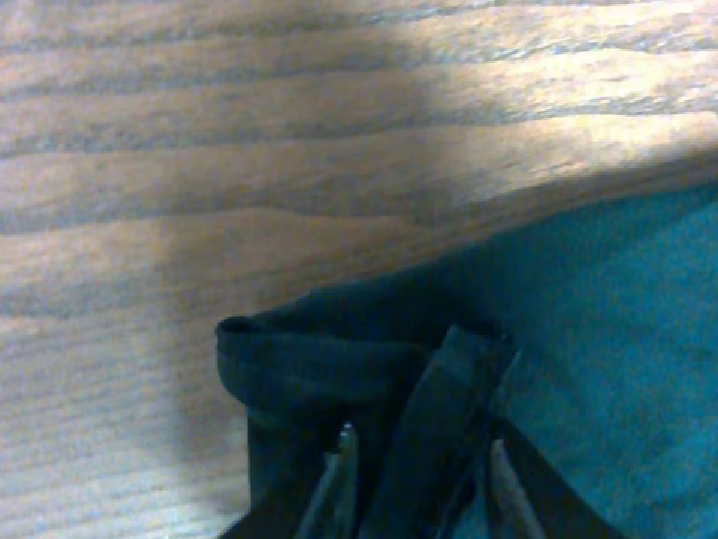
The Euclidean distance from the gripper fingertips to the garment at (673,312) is 3 inches.
